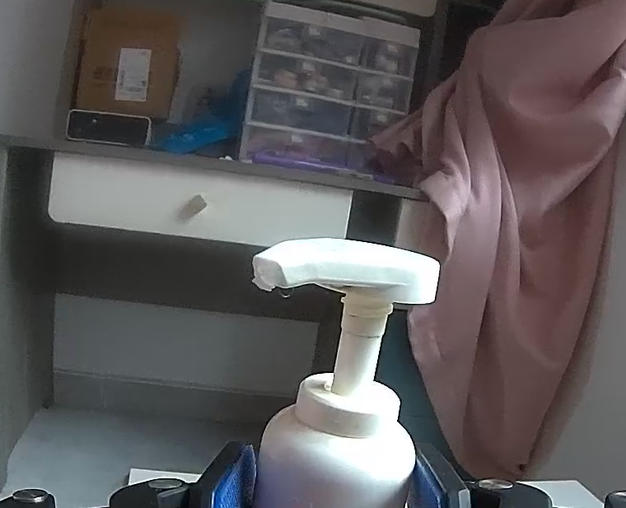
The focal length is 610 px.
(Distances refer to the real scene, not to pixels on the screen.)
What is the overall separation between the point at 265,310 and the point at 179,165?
715 millimetres

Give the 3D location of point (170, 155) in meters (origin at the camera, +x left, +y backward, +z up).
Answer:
(0.262, -1.112, 0.184)

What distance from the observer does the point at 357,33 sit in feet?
4.72

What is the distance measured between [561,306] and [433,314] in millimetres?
270

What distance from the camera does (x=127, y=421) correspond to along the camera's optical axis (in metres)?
1.67

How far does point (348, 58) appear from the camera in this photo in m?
1.44

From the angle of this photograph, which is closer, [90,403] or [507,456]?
[507,456]

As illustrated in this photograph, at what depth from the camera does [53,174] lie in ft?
3.55

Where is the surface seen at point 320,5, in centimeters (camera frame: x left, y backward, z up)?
(-1.5, -147.4, 63.1)

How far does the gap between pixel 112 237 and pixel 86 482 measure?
0.67 m

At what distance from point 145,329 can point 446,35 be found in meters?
1.16

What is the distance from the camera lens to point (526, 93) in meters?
1.20

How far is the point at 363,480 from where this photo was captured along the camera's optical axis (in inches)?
4.75

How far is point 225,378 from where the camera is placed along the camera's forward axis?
1771 millimetres

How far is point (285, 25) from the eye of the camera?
1.41 meters

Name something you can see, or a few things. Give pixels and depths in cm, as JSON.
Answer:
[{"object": "pink pump bottle", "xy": [331, 501], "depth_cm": 12.0}, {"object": "pink curtain", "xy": [550, 151], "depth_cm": 117.5}, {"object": "white drawer", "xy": [195, 209], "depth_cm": 113.8}]

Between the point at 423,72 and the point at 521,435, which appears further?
the point at 423,72

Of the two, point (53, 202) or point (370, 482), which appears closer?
point (370, 482)
